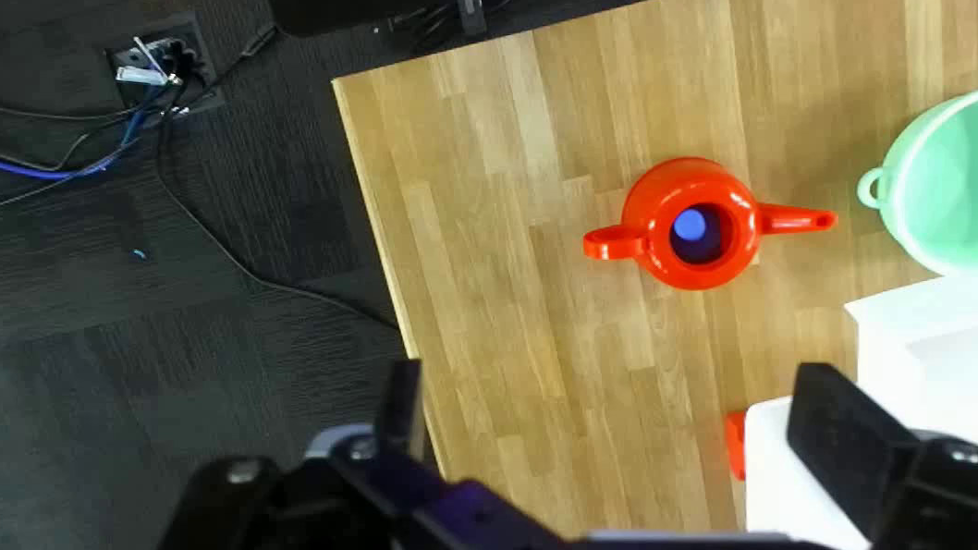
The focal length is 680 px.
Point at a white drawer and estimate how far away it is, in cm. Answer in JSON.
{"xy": [955, 303], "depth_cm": 36.1}
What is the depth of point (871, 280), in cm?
63.7
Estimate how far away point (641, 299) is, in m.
0.65
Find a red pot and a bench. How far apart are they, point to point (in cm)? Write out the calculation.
Red pot: at (656, 222), depth ~ 53.9 cm
Bench: at (484, 244), depth ~ 64.3 cm
Offset in the image plane ~ 13.7 cm
Depth offset = 64.3 - 53.9 = 10.4 cm
Straight-line distance = sqrt(offset in the image plane**2 + depth offset**2) = sqrt(13.7**2 + 10.4**2) = 17.2 cm
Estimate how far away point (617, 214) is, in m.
0.63
